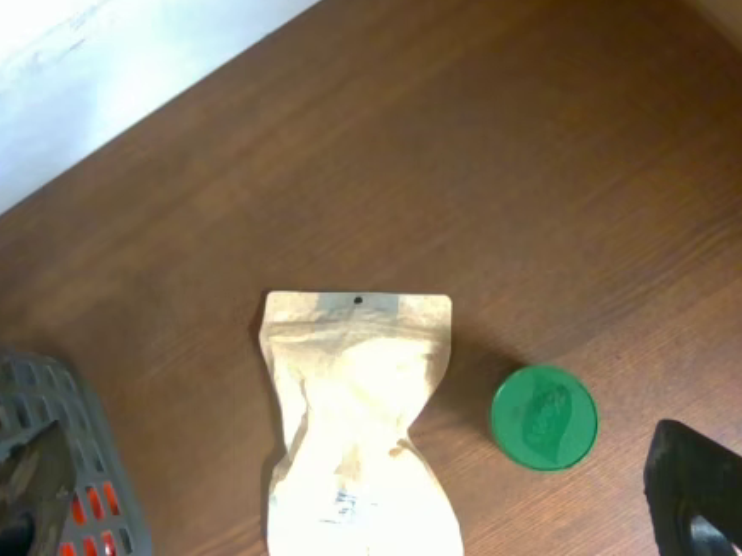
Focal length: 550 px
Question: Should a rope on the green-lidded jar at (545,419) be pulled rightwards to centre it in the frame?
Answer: no

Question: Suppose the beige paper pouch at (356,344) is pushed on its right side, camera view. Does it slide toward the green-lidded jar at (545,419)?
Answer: no

